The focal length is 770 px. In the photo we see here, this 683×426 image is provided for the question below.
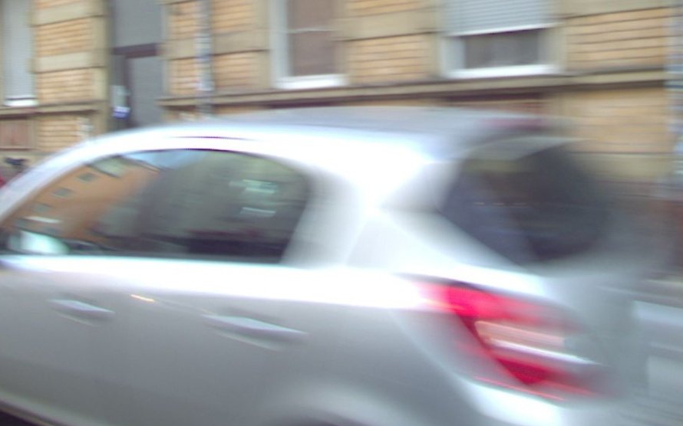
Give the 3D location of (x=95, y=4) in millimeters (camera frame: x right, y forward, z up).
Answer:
(-3314, 9964, 2728)

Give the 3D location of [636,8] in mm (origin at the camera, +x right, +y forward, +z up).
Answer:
(2373, 6124, 1608)

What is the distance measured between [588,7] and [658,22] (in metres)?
0.57

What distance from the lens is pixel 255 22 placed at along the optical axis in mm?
8446

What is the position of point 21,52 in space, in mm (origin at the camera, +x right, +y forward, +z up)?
(-4915, 11398, 2395)

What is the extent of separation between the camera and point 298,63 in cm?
848

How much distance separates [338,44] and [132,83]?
11.3 ft

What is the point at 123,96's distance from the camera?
1007 centimetres

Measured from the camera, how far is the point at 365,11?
7.59m

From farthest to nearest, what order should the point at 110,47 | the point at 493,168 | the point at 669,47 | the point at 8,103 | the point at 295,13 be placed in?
the point at 8,103 → the point at 110,47 → the point at 295,13 → the point at 669,47 → the point at 493,168

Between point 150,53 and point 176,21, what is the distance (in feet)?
2.64

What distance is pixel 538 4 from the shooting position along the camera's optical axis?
673 cm

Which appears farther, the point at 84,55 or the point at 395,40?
the point at 84,55

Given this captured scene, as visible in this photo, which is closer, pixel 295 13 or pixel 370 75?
pixel 370 75

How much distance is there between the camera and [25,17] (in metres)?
11.4

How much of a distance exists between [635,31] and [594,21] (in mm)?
336

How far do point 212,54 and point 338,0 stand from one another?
173 cm

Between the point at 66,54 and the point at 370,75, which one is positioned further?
the point at 66,54

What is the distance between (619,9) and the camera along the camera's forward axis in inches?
243

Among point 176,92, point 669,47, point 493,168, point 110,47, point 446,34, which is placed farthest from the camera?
point 110,47

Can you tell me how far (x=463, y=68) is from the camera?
730cm

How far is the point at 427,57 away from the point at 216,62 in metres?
2.82

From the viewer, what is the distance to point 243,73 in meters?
8.61
